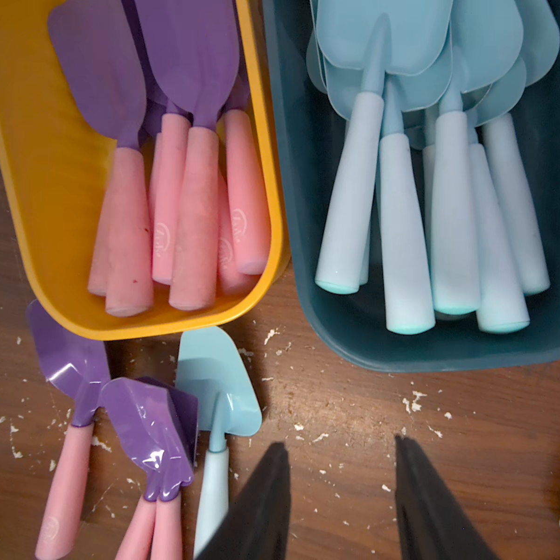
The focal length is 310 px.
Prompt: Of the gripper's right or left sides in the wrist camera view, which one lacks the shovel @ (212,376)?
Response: Right

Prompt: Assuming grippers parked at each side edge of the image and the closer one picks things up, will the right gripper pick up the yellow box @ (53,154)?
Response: No

